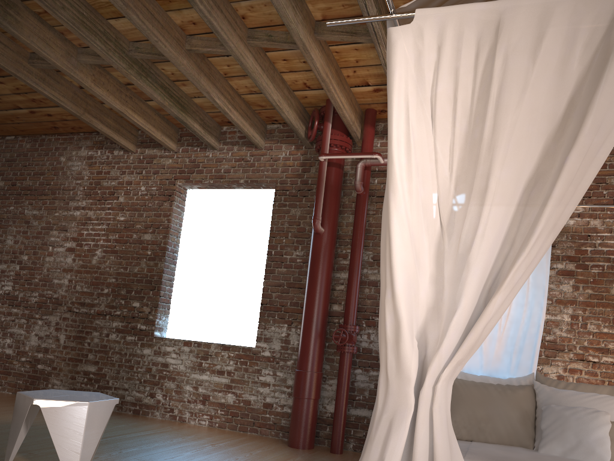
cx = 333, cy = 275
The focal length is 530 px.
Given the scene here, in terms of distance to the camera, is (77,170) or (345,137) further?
(77,170)

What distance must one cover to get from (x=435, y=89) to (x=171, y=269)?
5.11 m

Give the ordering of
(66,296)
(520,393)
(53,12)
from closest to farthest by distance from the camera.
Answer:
(520,393)
(53,12)
(66,296)

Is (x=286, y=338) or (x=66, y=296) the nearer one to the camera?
(x=286, y=338)

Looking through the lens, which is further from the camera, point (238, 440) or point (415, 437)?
point (238, 440)

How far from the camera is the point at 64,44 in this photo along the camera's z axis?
4.72 metres

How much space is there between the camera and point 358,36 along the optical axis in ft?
13.4

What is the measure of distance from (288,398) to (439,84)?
4.22 m

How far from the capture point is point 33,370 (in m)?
6.48

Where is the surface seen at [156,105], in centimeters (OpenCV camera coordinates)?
(-196, -188, 583)

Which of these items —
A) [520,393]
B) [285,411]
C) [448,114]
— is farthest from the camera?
[285,411]

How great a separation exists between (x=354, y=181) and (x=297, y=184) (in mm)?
869

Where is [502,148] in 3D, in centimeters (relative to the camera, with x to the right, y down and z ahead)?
(50, -38, 156)

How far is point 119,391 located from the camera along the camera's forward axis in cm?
604

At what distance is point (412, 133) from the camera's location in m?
1.67

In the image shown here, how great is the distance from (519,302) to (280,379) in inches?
108

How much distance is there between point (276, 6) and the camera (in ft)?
11.8

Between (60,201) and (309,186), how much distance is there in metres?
3.42

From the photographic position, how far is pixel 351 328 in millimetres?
5004

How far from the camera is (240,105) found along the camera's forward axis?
5.39 m

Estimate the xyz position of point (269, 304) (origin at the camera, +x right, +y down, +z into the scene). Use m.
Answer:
(-0.68, 0.30, 5.62)

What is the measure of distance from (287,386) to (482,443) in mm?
2613

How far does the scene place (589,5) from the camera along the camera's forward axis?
1.56 meters
